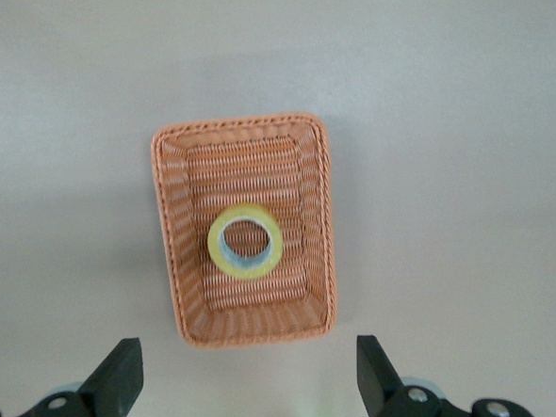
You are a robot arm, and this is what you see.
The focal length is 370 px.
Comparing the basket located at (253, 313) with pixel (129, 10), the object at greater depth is the basket located at (253, 313).
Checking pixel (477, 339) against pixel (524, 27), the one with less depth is pixel (524, 27).
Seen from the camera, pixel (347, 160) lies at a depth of 569 mm.
